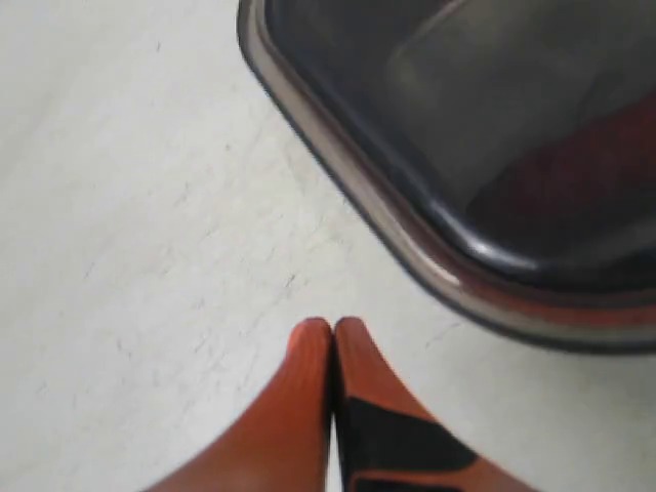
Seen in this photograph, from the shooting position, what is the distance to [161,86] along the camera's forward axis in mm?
279

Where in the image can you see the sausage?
(588, 170)

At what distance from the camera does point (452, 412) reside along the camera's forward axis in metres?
0.160

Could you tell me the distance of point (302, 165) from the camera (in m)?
0.217

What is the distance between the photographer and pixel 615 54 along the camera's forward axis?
168 millimetres

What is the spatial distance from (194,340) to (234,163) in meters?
0.082

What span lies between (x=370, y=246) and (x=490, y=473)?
131mm

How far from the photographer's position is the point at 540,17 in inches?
7.28

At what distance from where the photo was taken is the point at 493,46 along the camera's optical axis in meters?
0.191

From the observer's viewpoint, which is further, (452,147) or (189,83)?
(189,83)

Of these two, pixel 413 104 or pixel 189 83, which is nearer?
pixel 413 104

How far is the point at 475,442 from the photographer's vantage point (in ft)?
0.508

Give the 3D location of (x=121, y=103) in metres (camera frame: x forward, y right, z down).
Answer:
(0.292, -0.118, -0.069)

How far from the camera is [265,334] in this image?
201mm

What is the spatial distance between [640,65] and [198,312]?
0.619 ft

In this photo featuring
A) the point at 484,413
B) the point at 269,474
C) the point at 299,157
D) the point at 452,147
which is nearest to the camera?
the point at 269,474

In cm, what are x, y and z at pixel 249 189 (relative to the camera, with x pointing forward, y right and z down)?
(22.7, -3.5, -1.6)

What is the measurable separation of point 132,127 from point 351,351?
0.228m
